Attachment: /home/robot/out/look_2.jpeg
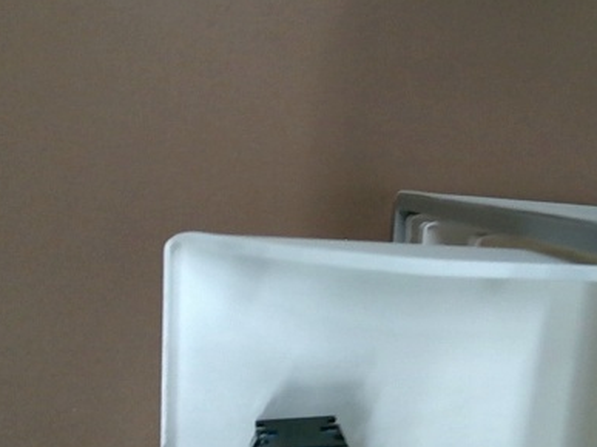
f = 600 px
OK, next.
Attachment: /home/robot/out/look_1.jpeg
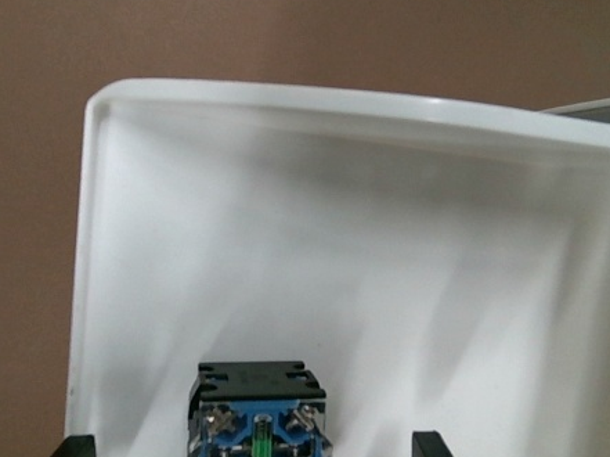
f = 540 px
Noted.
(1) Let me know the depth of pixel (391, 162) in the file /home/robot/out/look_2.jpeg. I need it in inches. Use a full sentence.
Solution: From the look of it, pixel (391, 162) in the file /home/robot/out/look_2.jpeg is 17.3 inches from the camera.
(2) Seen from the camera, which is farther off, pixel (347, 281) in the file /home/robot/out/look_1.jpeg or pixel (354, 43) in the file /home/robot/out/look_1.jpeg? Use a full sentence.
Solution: Ranking pixel (347, 281) in the file /home/robot/out/look_1.jpeg and pixel (354, 43) in the file /home/robot/out/look_1.jpeg by depth, the farther comes out as pixel (354, 43) in the file /home/robot/out/look_1.jpeg.
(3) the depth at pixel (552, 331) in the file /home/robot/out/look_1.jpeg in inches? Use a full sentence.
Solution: Pixel (552, 331) in the file /home/robot/out/look_1.jpeg has a depth from the camera of 7.0 inches.
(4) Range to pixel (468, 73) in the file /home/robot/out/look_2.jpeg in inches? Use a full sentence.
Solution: The estimated depth of pixel (468, 73) in the file /home/robot/out/look_2.jpeg from the camera is 17.2 inches.
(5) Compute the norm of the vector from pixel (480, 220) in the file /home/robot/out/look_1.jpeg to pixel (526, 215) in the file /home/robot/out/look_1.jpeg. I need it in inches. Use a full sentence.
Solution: The estimated distance from pixel (526, 215) in the file /home/robot/out/look_1.jpeg to pixel (480, 220) in the file /home/robot/out/look_1.jpeg is 0.6 inches.
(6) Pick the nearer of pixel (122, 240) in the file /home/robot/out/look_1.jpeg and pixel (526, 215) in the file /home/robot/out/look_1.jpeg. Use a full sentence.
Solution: Of the two, pixel (122, 240) in the file /home/robot/out/look_1.jpeg and pixel (526, 215) in the file /home/robot/out/look_1.jpeg, the one nearest the camera is pixel (122, 240) in the file /home/robot/out/look_1.jpeg.
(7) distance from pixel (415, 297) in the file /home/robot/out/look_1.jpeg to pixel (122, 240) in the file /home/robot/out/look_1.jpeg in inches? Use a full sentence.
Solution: The actual distance between pixel (415, 297) in the file /home/robot/out/look_1.jpeg and pixel (122, 240) in the file /home/robot/out/look_1.jpeg is close to 3.5 inches.
